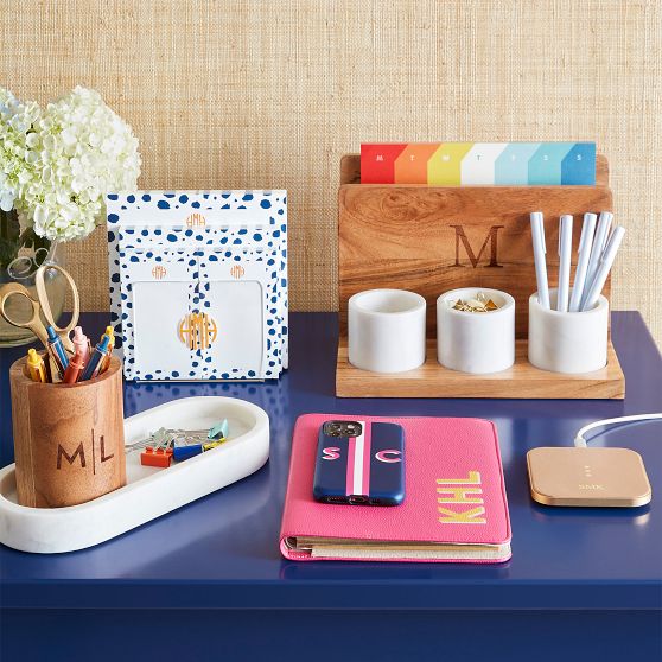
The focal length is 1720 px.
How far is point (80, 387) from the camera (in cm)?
147.2
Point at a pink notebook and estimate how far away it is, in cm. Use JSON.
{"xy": [427, 509], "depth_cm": 150.1}
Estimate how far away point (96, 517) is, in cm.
148.2
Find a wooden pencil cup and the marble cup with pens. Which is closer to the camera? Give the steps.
Wooden pencil cup: pixel (68, 438), depth ≈ 148.0 cm
Marble cup with pens: pixel (577, 304), depth ≈ 176.6 cm
Compare the depths: 148.0 < 176.6
Closer: wooden pencil cup
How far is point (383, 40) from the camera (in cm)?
196.1
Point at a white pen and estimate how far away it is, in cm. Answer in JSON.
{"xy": [583, 260], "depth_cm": 175.7}
